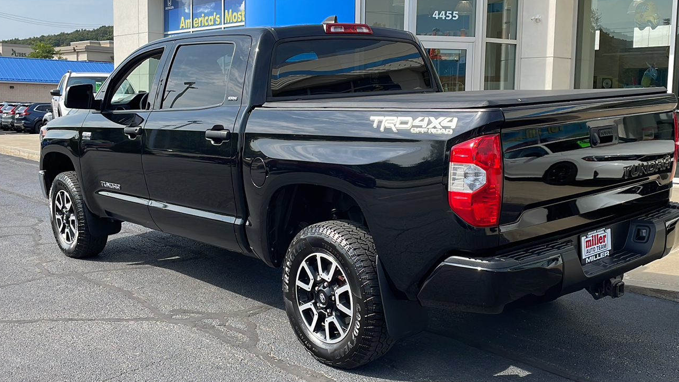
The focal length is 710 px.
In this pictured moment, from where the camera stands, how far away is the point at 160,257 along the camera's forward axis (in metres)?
6.82

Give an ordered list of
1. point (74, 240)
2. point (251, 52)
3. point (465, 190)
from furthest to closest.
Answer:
1. point (74, 240)
2. point (251, 52)
3. point (465, 190)

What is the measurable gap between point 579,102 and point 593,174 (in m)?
0.39

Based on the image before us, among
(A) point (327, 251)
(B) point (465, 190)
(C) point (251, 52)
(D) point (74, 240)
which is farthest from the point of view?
(D) point (74, 240)

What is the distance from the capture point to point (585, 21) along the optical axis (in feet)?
43.0

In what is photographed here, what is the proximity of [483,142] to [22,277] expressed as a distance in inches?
176

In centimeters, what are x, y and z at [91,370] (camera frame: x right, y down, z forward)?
(-138, 100, 401)

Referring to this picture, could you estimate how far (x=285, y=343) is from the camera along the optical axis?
4439 mm

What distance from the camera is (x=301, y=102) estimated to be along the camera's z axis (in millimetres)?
4258

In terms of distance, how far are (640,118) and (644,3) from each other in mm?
9193

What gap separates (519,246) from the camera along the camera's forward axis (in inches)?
136

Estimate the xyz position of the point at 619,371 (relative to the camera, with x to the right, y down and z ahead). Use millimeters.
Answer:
(1567, 1012, 3917)

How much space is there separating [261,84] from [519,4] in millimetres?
10174

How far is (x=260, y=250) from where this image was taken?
453 cm

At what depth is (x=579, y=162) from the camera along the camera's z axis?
3.61 metres

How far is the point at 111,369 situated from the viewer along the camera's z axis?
4026 millimetres

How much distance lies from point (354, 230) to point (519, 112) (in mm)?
1126

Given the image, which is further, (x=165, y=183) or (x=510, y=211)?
(x=165, y=183)

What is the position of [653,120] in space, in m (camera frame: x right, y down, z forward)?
(1.84, -0.42, 4.09)

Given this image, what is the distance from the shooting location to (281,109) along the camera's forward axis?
14.0 ft

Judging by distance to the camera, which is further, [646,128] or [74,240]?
[74,240]

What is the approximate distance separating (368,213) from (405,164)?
381 millimetres

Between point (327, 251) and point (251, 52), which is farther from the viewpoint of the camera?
point (251, 52)
